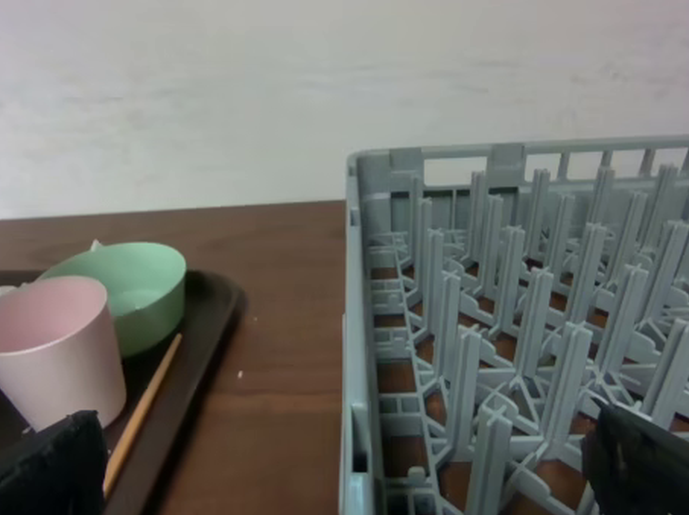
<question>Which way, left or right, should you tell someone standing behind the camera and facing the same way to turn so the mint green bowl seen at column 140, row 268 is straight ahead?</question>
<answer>Left</answer>
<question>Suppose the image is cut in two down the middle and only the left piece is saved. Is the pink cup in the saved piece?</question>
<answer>Yes</answer>
